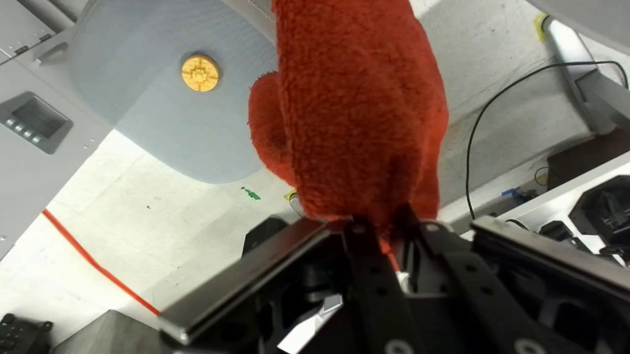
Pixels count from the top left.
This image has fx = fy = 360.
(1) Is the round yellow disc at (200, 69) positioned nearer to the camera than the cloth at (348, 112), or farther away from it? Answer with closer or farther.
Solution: farther
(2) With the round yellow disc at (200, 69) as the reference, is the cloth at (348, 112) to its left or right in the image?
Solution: right
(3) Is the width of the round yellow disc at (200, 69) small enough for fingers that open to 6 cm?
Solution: No
